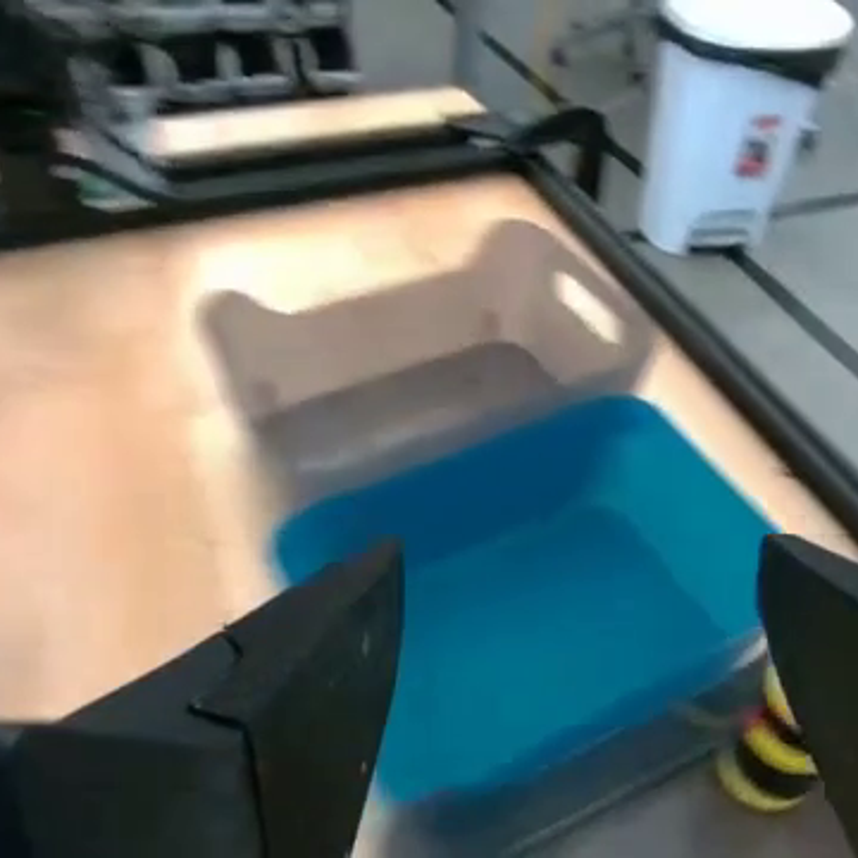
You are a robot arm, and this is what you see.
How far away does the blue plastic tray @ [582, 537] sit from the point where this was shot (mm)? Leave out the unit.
386
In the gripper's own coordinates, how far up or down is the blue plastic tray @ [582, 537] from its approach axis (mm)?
128 down
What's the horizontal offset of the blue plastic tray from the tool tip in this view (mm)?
28 to the right
